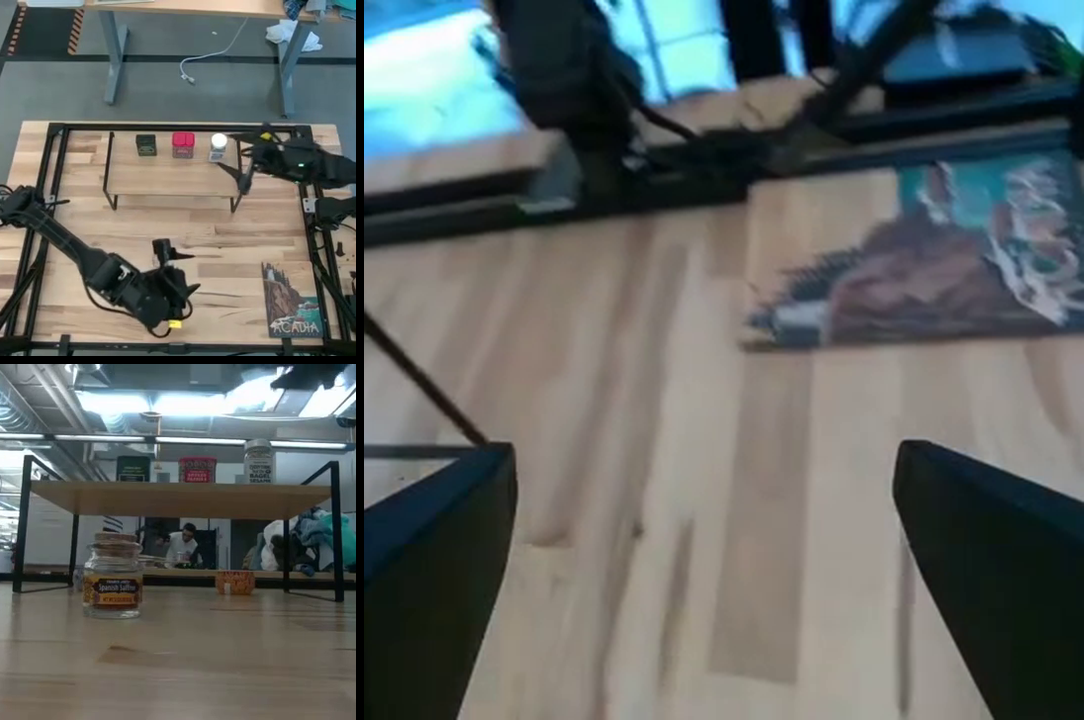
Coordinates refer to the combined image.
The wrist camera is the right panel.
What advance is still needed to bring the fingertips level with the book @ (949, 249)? Estimated 13.2 inches.
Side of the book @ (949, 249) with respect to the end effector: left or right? Hmm, right.
